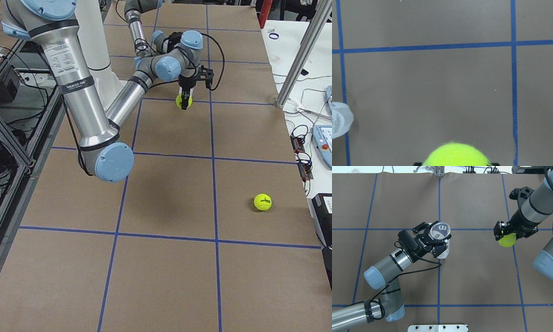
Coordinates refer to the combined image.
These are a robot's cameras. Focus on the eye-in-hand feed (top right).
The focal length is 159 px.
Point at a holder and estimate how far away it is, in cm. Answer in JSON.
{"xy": [339, 119], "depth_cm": 31.0}
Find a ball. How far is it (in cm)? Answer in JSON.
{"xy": [456, 154], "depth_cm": 11.3}
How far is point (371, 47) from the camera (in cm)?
36.9
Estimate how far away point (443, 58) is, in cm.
35.5
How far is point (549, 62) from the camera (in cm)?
33.7
